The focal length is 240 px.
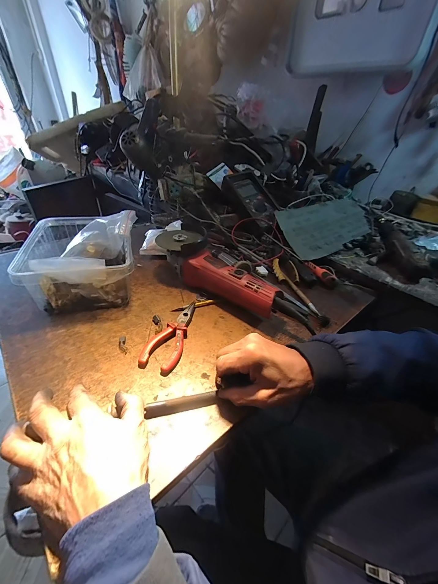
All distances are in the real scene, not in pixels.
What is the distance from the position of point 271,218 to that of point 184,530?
2.319 feet

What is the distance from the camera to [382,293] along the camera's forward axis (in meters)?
0.536

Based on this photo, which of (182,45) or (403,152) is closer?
(403,152)

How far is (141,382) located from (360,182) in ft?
3.284

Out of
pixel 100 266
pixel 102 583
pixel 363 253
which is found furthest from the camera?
pixel 363 253

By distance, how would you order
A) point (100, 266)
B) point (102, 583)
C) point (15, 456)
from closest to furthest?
1. point (102, 583)
2. point (15, 456)
3. point (100, 266)

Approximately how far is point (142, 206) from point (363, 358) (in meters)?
0.946

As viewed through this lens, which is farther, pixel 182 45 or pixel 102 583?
pixel 182 45

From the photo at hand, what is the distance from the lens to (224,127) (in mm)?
919

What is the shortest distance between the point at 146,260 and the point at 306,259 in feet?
1.258

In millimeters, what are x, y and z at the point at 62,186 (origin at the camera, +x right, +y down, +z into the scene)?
(-795, -538, 1219)

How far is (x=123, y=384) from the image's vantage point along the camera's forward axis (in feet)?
1.047

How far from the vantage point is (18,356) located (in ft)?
1.094

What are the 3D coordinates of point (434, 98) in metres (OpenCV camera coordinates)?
(0.640, -0.573, 0.710)

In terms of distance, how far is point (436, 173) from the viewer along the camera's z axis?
31.21 inches

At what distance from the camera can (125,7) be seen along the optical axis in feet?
5.374

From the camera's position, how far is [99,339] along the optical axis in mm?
371

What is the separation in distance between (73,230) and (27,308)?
0.611ft

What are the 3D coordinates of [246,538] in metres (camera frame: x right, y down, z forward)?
(0.053, 0.479, 0.465)

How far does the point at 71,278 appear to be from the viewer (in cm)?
36.7

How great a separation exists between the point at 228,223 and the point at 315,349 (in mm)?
510

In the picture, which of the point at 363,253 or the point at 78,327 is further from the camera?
the point at 363,253

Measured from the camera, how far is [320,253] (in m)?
0.580
